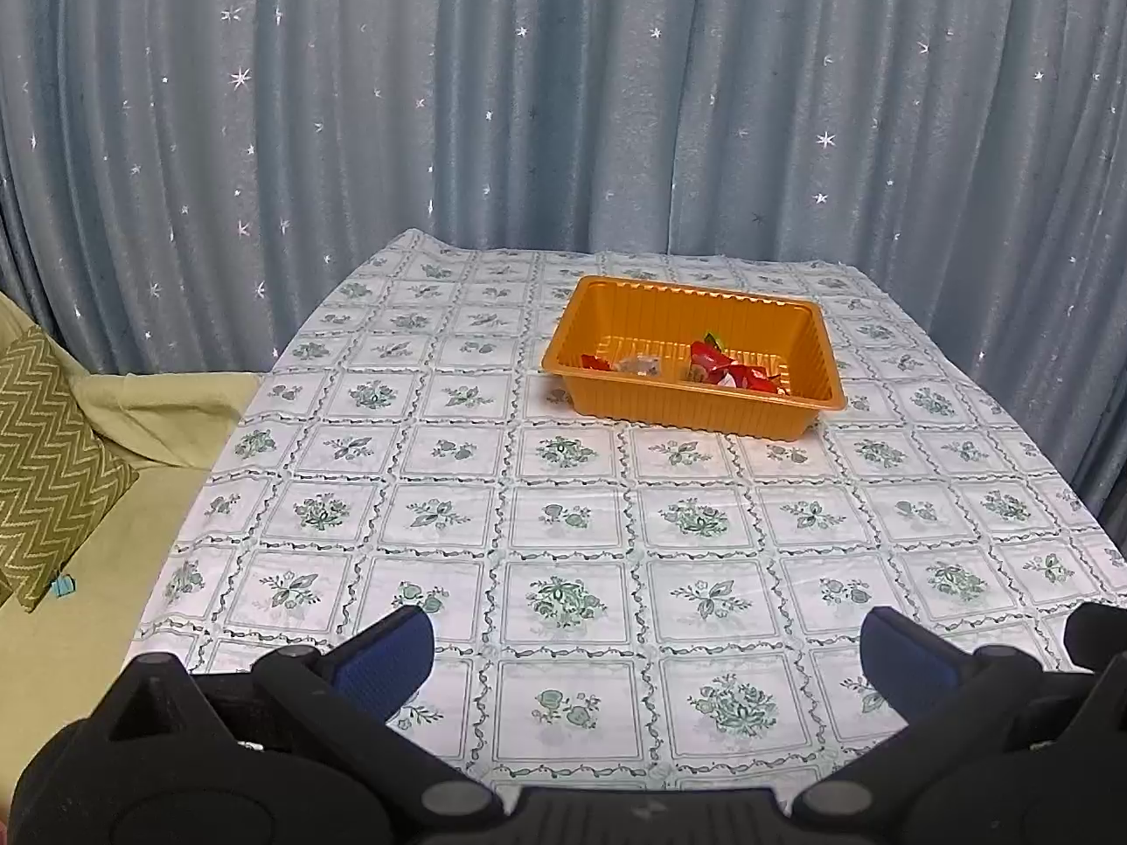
### Compare the depth of the orange plastic tray at pixel (630, 312) and the floral-patterned cloth at pixel (578, 513). Which is farther?
orange plastic tray

### What would you say the width of the orange plastic tray at pixel (630, 312) is? Give it in mm. Number only.
274

### What is the direct line distance between the blue star-print curtain at pixel (665, 76) and the orange plastic tray at pixel (630, 312)? Give it in mm. Number only.
427

